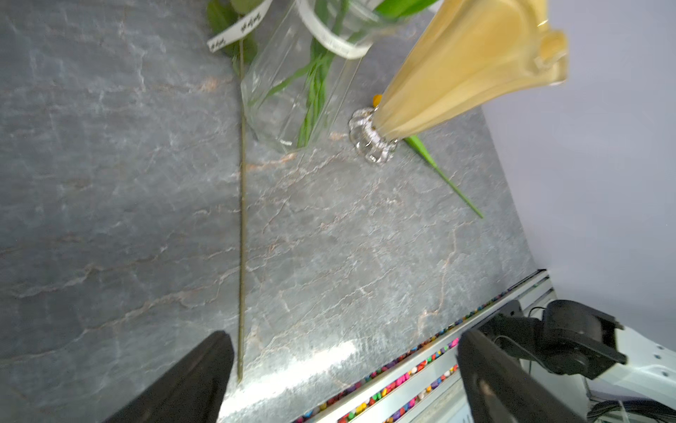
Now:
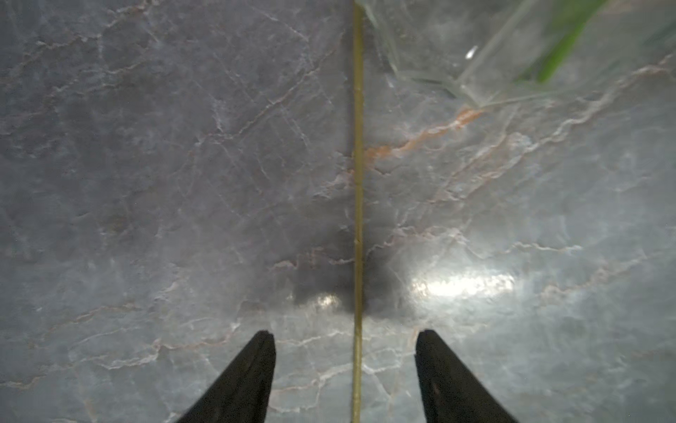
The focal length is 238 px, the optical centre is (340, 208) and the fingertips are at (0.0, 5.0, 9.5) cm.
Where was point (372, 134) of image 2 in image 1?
[249, 159]
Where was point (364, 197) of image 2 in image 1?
[246, 183]
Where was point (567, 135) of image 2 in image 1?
[317, 171]
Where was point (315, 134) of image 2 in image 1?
[223, 155]
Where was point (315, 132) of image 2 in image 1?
[222, 154]
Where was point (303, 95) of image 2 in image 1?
[217, 140]
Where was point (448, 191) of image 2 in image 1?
[280, 184]
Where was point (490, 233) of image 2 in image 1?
[298, 201]
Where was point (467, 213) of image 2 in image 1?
[288, 193]
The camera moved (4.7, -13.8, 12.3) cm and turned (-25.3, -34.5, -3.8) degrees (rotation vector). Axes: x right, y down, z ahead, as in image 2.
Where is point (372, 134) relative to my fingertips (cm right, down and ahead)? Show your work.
Same point in image 1: (249, 159)
Lens distortion: small
Corrected for the turn = (249, 159) rotated by (25.3, 34.5, 3.8) degrees = (405, 29)
Parallax in y = 29 − 134 = -105 px
Pixels from centre = 29 − 208 = -179 px
Depth = (focal length × move down − pixels from centre × move ahead) / parallax = (238 × (-13.8) − (-179) × 12.3) / (-105) = (-3284.4 − (-2201.7)) / (-105) = -1082.7 / (-105) = 10.3 cm
Right of the camera ≈ 1.4 cm
Down from the camera ≈ -3.0 cm
From the fingertips = (right, down, depth) − fingertips = (1.4, -3.0, 10.3) − (0.0, 5.0, 9.5) = (1.4, -8.0, 0.8) cm
Between the fingers? no
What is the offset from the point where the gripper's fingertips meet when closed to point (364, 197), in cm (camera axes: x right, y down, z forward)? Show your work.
Same point in image 1: (246, 183)
Lens distortion: small
Corrected for the turn = (246, 183) rotated by (25.3, 34.5, 3.8) degrees = (400, 62)
Parallax in y = 62 − 197 = -135 px
Pixels from centre = 62 − 208 = -146 px
Depth = (focal length × move down − pixels from centre × move ahead) / parallax = (238 × (-13.8) − (-146) × 12.3) / (-135) = (-3284.4 − (-1795.8)) / (-135) = -1488.6 / (-135) = 11.0 cm
Right of the camera = (x − centre x) × depth / focal length = (364 − 340) × 11.0 / 238 = 1.1 cm
Down from the camera = (y − centre y) × depth / focal length = (197 − 208) × 11.0 / 238 = -0.5 cm
From the fingertips = (right, down, depth) − fingertips = (1.1, -0.5, 11.0) − (0.0, 5.0, 9.5) = (1.1, -5.5, 1.5) cm
Between the fingers? no
